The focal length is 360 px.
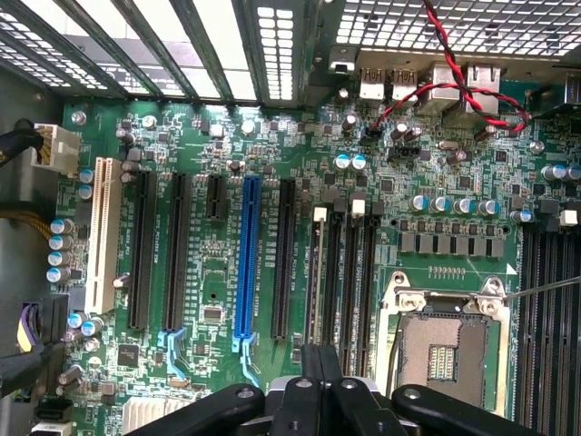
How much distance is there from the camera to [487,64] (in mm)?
180

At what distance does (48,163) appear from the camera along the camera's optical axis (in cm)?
18.5

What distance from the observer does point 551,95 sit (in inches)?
7.68

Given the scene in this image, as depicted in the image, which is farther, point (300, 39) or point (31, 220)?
point (31, 220)

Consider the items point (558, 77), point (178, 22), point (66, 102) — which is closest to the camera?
point (178, 22)

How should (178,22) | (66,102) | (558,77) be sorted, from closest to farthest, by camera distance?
(178,22) < (558,77) < (66,102)

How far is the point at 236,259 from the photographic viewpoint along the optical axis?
0.209m

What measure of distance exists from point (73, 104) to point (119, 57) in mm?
71

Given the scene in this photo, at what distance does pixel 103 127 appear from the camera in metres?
0.210

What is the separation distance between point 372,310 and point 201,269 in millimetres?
103

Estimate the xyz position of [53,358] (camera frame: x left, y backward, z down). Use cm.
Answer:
(13.0, -19.5, 7.5)

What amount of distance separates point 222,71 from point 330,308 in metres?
0.138

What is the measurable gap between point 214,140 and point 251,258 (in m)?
0.073

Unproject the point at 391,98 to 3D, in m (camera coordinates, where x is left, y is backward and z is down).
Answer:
(-0.056, -0.196, -0.068)

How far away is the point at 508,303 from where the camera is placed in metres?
0.204

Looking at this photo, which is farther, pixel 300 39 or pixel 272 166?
pixel 272 166

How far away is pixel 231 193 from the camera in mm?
210

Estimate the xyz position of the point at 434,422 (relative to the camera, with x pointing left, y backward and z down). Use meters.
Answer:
(-0.037, -0.091, 0.052)

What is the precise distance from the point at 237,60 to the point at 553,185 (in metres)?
0.193

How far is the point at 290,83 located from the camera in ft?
0.575

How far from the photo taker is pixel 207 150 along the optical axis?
0.211 meters

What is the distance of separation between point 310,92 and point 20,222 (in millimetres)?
176

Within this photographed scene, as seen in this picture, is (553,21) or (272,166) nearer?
(553,21)
